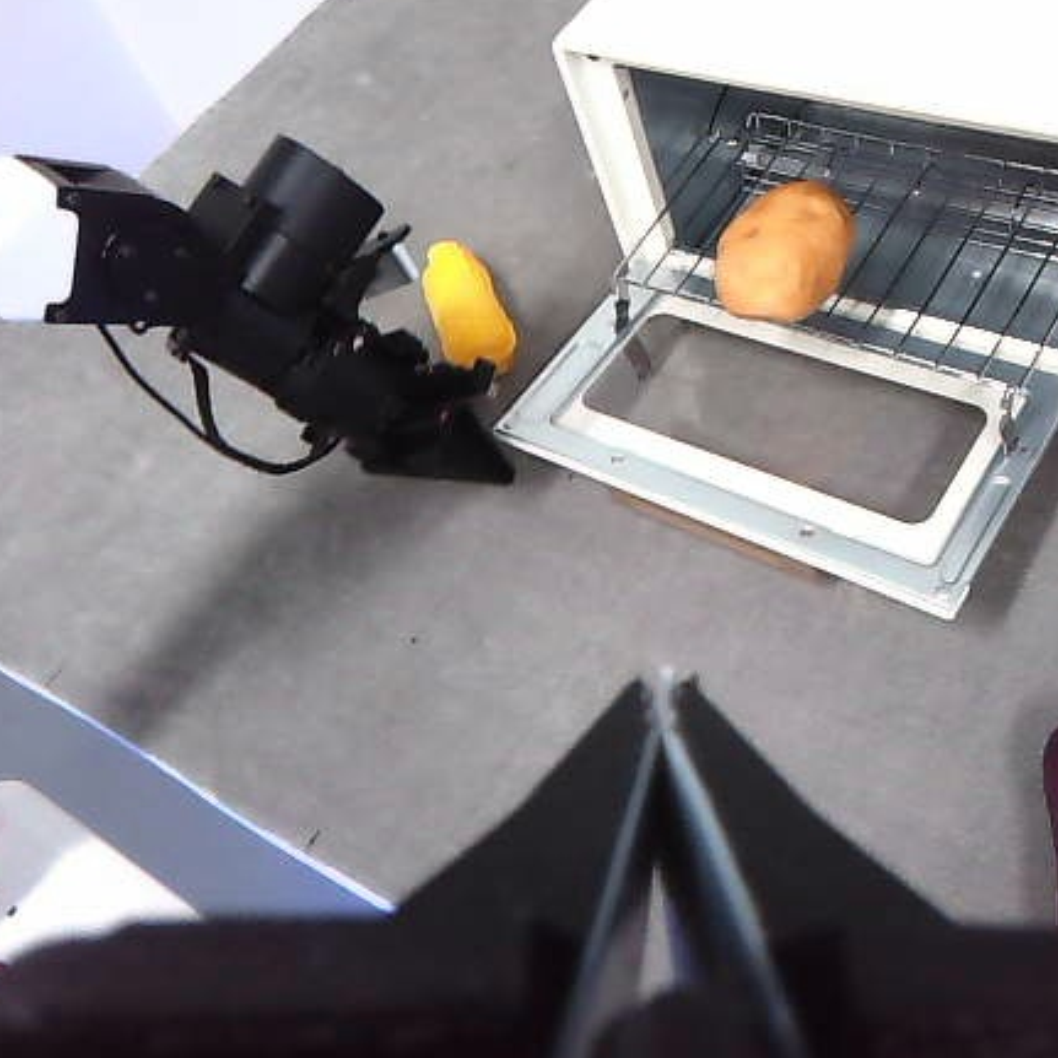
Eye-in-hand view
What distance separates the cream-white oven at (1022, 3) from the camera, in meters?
roughly 0.531 meters
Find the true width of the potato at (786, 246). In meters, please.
roughly 0.075 meters
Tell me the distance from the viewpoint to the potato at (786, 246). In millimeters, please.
roughly 585 millimeters
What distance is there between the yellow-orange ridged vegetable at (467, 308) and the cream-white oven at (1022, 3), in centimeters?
roughly 38.0 centimeters
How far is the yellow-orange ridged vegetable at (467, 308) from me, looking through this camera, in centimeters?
roughly 73.2 centimeters
